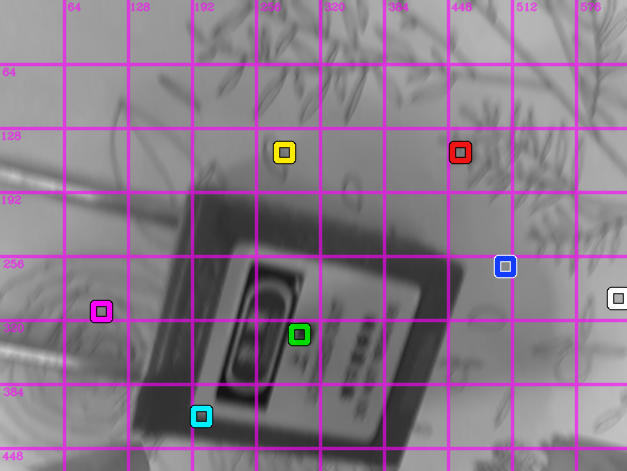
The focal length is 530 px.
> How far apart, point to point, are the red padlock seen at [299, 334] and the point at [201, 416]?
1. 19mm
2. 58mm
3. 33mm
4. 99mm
1. 19mm
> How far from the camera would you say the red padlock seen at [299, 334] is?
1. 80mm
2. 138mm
1. 80mm
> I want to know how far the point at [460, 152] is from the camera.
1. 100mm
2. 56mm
1. 100mm
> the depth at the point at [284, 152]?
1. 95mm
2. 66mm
1. 95mm
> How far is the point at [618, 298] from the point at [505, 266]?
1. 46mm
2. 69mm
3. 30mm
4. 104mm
3. 30mm
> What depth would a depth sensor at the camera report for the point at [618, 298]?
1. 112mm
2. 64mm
1. 112mm
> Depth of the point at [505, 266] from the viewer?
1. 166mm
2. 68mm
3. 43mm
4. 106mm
4. 106mm
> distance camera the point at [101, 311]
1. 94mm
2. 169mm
1. 94mm
